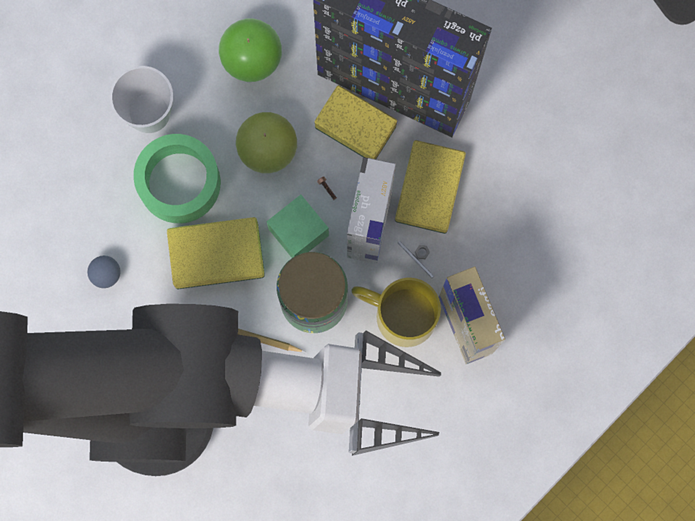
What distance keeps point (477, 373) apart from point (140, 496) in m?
0.438

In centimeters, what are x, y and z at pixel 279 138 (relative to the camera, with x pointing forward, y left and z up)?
(193.0, 8.3, 14.9)

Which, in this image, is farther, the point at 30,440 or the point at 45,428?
the point at 30,440

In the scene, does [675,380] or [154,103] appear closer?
[154,103]

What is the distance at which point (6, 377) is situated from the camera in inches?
54.51

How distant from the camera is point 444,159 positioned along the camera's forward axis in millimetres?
1968

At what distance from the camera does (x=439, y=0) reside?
2.029 meters

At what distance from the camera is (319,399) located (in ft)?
5.253

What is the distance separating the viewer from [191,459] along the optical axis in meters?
1.901

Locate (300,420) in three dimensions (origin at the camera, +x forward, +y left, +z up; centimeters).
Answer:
(194.2, 5.8, -19.6)

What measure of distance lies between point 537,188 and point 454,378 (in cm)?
26.2

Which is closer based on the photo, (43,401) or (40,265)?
(43,401)

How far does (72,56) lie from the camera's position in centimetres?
201.6

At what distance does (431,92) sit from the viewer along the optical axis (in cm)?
184.7

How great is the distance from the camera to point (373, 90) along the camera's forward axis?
1957mm

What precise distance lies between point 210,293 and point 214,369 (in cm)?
42.6

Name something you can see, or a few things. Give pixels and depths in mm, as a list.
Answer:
- cube [297,227]: 1926 mm
- box [370,210]: 1809 mm

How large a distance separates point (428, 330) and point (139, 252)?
1.220 ft
